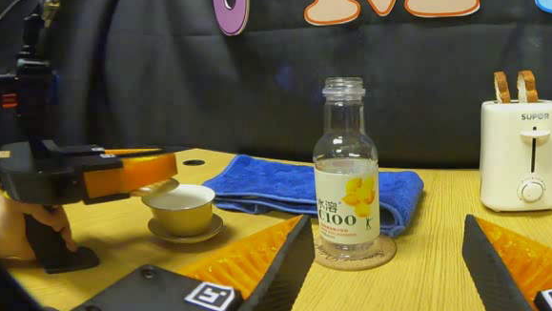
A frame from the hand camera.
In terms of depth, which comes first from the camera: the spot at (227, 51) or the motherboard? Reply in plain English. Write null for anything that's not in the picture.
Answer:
null
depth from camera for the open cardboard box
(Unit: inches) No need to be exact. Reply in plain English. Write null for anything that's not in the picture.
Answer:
null
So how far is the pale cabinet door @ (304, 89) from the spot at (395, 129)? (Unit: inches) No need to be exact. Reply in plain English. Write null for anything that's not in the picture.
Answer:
null
Find a round cork coaster. Give the pixel, then the depth in inches. Write null for anything that's not in the picture.
Answer:
(356, 256), 12 in
